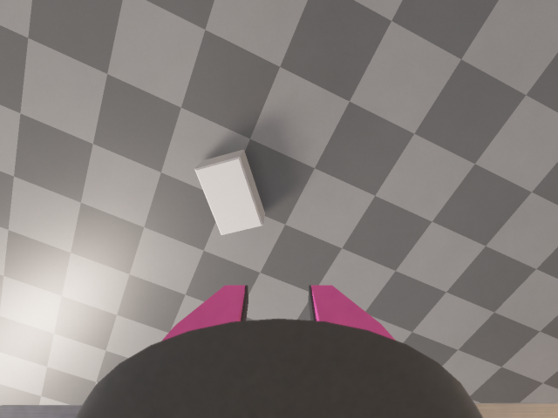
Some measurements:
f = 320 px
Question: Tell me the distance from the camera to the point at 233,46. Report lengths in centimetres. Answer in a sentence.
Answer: The depth of the point at 233,46 is 18.7 cm.

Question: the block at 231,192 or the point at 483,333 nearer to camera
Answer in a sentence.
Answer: Comparing the block at 231,192 and the point at 483,333, the smaller distance from the camera belongs to the block at 231,192.

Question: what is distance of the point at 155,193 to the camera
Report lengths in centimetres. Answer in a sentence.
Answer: The distance between the lens and the point at 155,193 is 22.8 cm.

